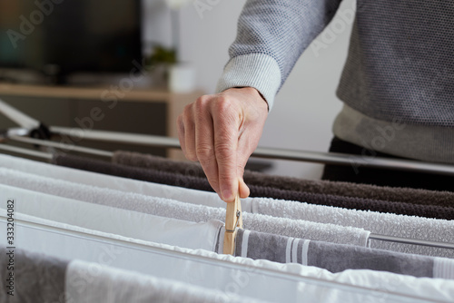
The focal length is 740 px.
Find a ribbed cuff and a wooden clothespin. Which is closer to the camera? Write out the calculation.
Ribbed cuff: at (252, 75), depth ≈ 87.9 cm
Wooden clothespin: at (232, 224), depth ≈ 72.3 cm
Compare the depths: 72.3 < 87.9
Answer: wooden clothespin
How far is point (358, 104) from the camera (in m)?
1.093
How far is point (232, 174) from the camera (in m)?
0.740
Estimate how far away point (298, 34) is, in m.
0.988
